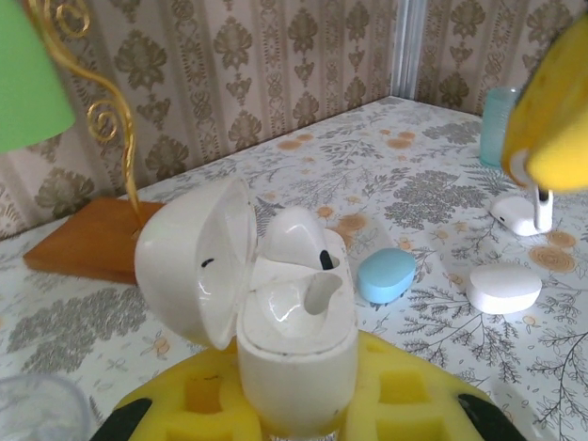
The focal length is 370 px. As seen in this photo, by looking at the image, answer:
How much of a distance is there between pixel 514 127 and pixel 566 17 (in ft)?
2.06

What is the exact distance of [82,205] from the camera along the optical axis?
491 millimetres

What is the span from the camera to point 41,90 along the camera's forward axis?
0.697ft

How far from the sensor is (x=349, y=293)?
0.07 metres

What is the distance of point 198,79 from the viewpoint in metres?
0.53

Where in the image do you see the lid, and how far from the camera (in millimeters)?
[194,262], 56 millimeters

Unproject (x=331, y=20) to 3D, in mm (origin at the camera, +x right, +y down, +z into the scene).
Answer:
(67, -358, 650)

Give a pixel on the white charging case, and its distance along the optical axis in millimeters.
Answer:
[296, 347], 53 millimeters

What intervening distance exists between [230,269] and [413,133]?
0.63 metres

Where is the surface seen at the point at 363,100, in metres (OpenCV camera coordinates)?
(0.152, -0.262, 0.794)

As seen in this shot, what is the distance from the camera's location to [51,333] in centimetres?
31.3

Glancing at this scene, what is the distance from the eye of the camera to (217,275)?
6.4cm

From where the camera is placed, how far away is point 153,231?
0.06 metres

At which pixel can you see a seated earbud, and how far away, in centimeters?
(296,237), 7.6 centimeters

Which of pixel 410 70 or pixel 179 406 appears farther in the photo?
pixel 410 70

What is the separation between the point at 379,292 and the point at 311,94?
48.3 centimetres

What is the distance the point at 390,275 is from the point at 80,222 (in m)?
0.35

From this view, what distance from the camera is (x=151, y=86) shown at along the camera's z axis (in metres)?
0.49

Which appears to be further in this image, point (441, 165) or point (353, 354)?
point (441, 165)

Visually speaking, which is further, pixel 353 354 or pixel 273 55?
pixel 273 55
